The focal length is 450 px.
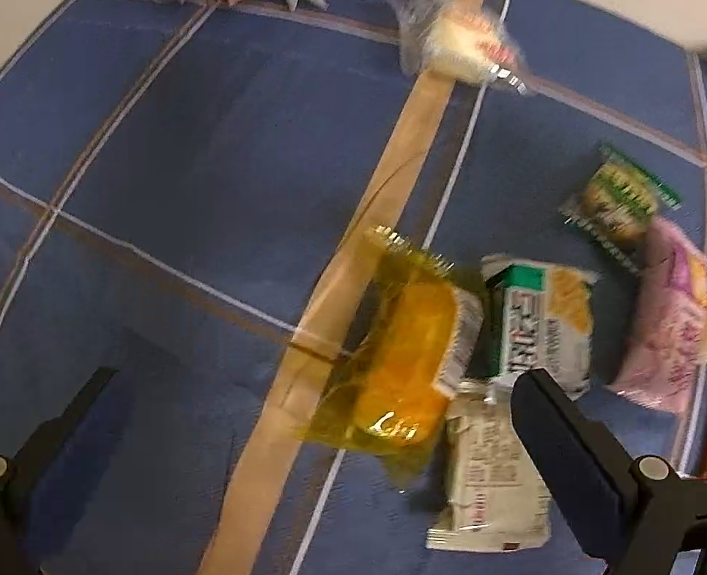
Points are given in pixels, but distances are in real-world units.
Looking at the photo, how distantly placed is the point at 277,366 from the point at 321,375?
23mm

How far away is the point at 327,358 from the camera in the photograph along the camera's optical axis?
225mm

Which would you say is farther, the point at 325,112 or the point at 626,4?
the point at 626,4

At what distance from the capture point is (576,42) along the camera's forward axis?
30.0 cm

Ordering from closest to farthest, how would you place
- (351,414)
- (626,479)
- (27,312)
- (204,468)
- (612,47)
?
1. (626,479)
2. (351,414)
3. (204,468)
4. (27,312)
5. (612,47)

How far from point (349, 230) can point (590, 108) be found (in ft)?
0.661

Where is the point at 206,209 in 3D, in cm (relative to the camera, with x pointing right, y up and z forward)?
(-8.7, 4.5, 25.4)

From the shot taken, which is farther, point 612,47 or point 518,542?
point 612,47

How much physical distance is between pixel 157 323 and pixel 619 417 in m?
0.261

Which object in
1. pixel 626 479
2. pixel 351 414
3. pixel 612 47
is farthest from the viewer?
pixel 612 47

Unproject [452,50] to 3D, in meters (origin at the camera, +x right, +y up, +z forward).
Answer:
(0.065, 0.147, 0.250)

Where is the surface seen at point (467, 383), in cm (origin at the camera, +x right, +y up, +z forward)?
(5.5, -4.6, 20.9)

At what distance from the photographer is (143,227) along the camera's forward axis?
25.0cm

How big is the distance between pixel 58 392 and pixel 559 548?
11.40 inches

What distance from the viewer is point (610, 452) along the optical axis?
0.075 metres

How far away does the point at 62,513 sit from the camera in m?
0.064

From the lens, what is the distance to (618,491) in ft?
0.216

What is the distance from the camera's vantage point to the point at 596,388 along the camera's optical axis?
21.7 centimetres

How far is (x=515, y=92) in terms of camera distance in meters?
0.280

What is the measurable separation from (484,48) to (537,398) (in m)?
0.236

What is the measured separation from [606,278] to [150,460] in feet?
0.895

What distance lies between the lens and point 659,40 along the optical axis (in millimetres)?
307

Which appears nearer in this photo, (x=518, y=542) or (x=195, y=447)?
(x=518, y=542)
